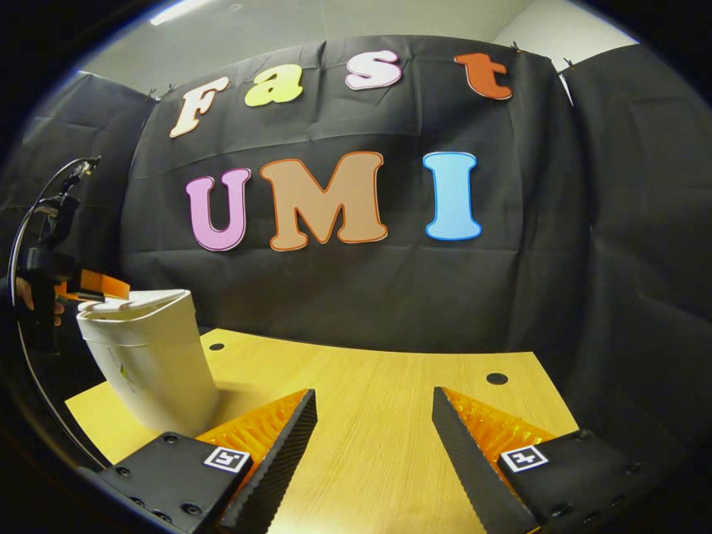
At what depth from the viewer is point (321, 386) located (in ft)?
1.79

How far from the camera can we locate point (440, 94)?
0.63 m

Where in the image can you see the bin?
(152, 361)

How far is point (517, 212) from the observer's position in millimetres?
637

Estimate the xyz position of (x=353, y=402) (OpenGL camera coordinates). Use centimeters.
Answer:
(-0.8, -30.3, -47.9)

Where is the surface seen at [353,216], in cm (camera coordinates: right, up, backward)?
(-0.6, 16.1, -74.1)

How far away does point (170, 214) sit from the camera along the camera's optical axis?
82.5 centimetres

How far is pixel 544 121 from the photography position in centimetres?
56.8

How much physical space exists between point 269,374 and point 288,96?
0.96 metres

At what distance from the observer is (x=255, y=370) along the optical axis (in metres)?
0.61

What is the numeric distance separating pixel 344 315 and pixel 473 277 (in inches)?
15.47

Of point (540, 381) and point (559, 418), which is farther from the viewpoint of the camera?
point (540, 381)

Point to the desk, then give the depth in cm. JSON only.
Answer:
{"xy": [378, 435], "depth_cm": 37.1}

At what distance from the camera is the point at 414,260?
28.46 inches

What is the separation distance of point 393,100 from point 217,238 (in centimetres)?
74.8

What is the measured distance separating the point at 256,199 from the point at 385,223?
410mm

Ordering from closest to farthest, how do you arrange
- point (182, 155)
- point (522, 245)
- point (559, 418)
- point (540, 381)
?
point (559, 418), point (540, 381), point (522, 245), point (182, 155)

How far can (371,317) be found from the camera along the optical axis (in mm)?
776

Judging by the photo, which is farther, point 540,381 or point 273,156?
point 273,156
